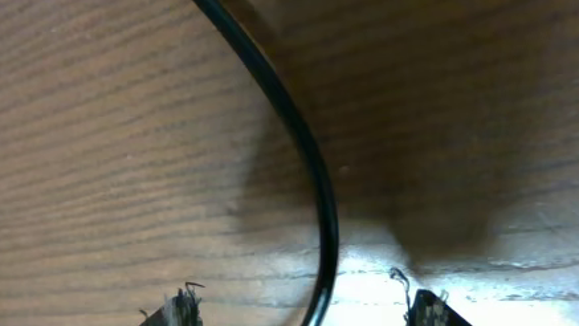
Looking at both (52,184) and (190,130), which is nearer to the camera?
(190,130)

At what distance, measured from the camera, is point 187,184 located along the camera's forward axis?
4.81 inches

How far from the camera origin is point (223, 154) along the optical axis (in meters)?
0.116

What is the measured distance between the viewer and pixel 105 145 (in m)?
0.128

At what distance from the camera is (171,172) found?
12.3 centimetres

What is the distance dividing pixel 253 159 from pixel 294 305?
0.143 ft

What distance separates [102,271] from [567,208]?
0.135 metres

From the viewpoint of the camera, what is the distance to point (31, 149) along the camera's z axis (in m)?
0.137

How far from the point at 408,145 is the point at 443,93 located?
0.54 inches

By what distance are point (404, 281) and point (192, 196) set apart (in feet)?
0.205

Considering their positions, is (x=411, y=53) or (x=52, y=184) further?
(x=52, y=184)

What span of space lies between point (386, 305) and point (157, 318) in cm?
6.1

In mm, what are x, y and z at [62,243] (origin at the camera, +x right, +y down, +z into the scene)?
(-76, 27, 143)

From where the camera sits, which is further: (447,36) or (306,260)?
(306,260)

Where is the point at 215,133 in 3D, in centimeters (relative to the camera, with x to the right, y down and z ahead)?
(-2.0, -0.8, 11.5)

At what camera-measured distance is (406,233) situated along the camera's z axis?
106 mm

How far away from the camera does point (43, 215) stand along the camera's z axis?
143 millimetres

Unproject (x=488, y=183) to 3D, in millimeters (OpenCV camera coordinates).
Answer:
(45, 5, 98)

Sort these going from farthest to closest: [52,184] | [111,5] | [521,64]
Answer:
[52,184], [111,5], [521,64]

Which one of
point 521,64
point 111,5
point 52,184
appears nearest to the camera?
point 521,64

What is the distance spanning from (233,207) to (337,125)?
3.7cm

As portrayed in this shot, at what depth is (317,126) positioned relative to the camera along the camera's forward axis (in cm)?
10.7

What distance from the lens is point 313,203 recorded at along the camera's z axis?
112 mm
